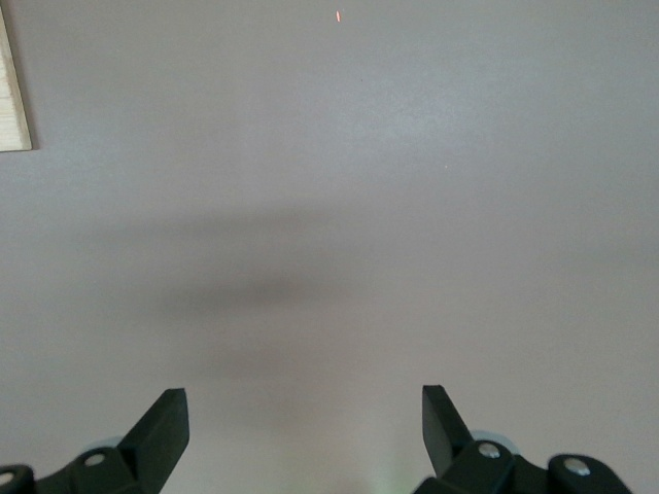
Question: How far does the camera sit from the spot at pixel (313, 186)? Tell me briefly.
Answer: 21.0 inches, roughly.

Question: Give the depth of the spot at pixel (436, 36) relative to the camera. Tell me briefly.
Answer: Roughly 19.3 inches.

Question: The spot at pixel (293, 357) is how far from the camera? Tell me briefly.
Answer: About 23.1 inches from the camera.

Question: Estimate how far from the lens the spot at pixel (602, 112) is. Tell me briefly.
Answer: Around 19.9 inches.

